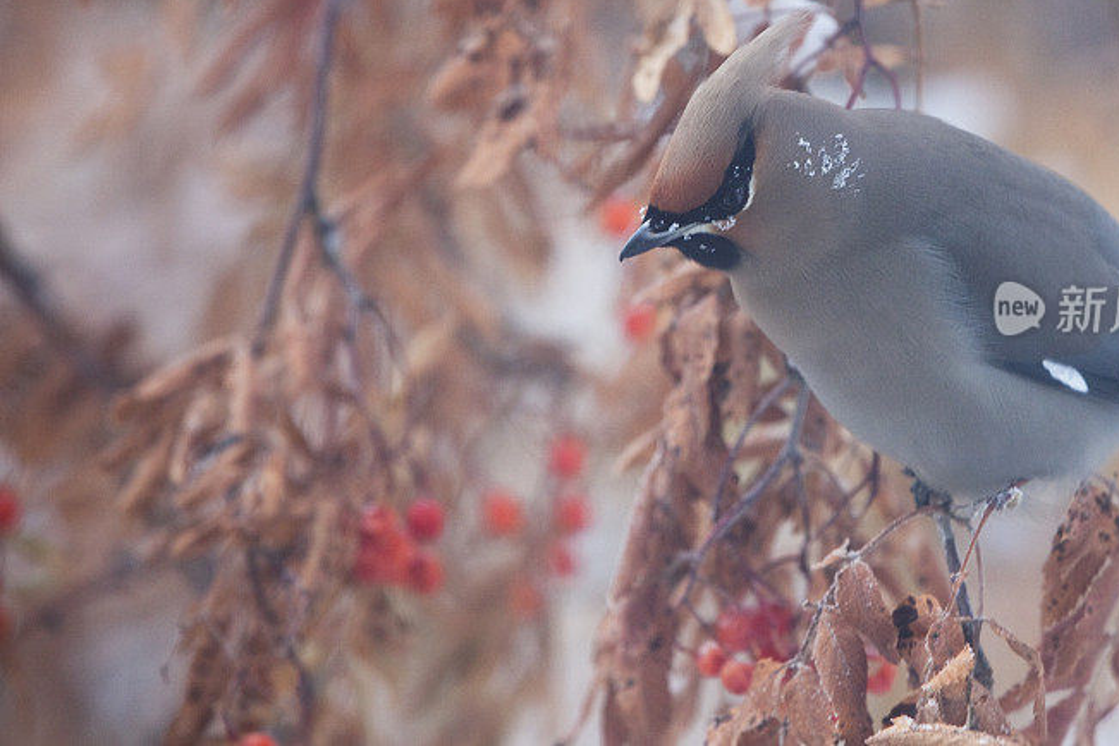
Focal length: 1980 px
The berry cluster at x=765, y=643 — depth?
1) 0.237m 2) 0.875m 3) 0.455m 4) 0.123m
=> 3
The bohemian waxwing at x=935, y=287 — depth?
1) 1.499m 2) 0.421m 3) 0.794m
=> 2
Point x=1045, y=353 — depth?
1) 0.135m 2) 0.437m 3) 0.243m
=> 2
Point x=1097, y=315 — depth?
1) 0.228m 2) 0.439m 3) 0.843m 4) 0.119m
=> 2
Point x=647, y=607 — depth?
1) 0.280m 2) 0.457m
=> 2
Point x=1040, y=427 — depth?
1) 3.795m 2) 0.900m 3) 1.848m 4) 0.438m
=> 4
